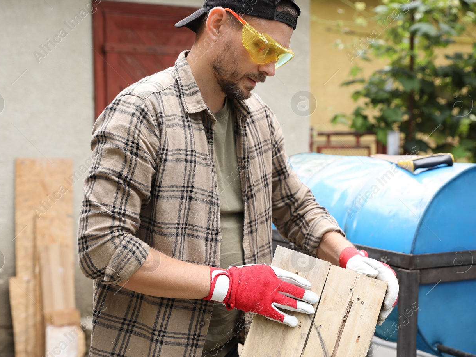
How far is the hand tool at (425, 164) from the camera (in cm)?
282.2
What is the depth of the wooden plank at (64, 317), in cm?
484.4
